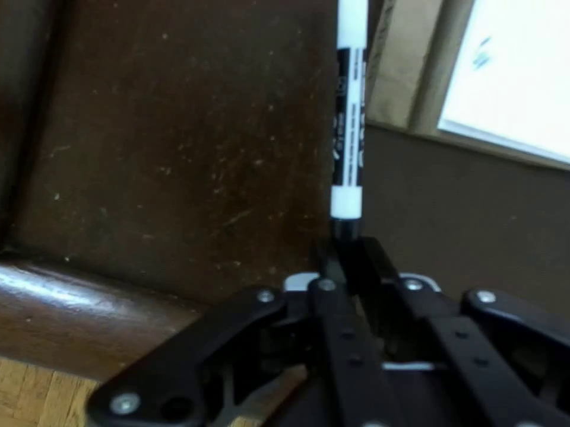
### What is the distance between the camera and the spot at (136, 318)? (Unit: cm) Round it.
18

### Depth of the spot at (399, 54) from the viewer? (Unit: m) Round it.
0.17

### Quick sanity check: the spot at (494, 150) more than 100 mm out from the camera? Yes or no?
Yes.

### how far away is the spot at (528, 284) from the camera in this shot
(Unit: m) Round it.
0.22

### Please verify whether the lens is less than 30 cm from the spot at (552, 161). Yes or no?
Yes.

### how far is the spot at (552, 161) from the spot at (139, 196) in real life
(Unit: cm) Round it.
18

